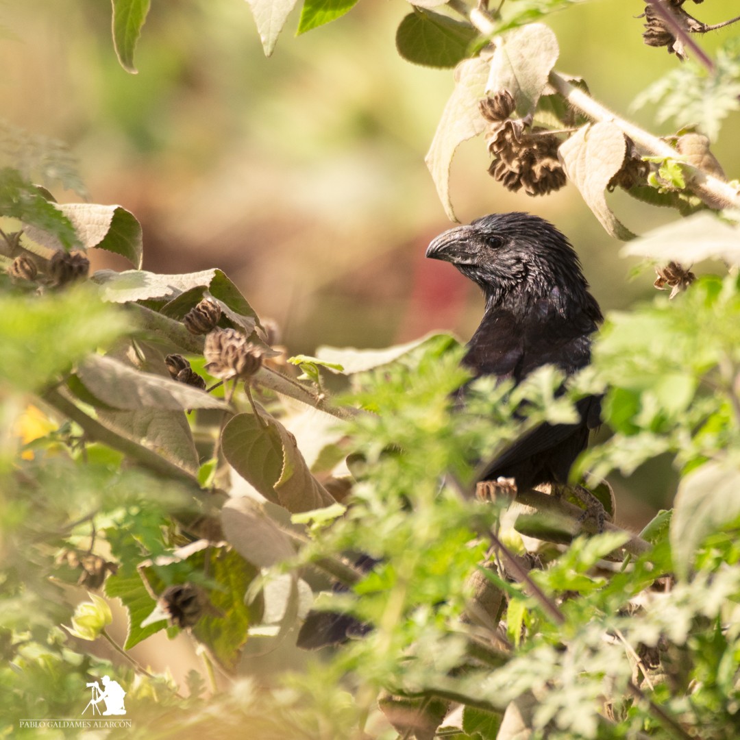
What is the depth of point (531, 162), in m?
8.333
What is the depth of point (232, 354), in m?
6.995
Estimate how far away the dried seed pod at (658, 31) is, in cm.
832.1
